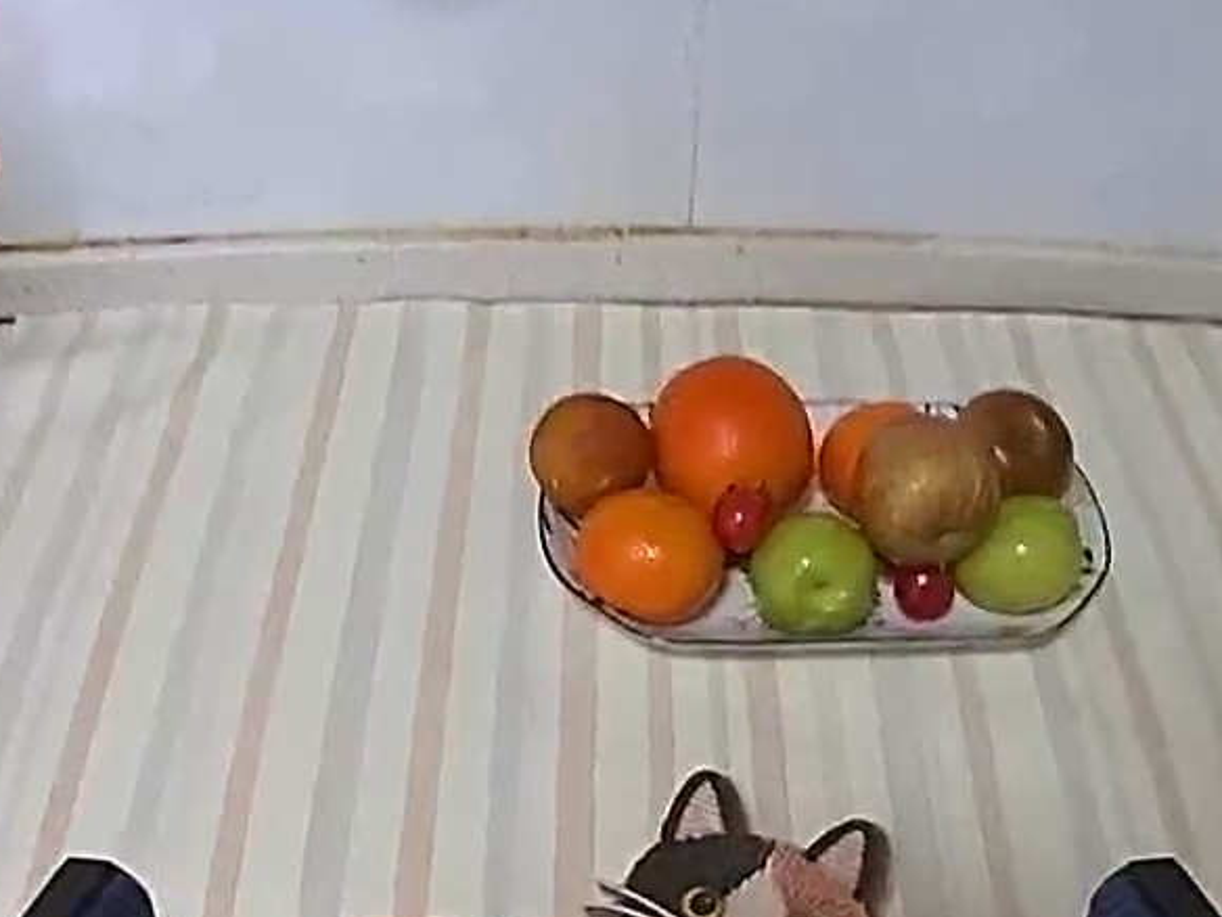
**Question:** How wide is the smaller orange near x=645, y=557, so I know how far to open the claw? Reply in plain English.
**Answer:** The real width of the smaller orange near x=645, y=557 is roughly 6.6 centimetres.

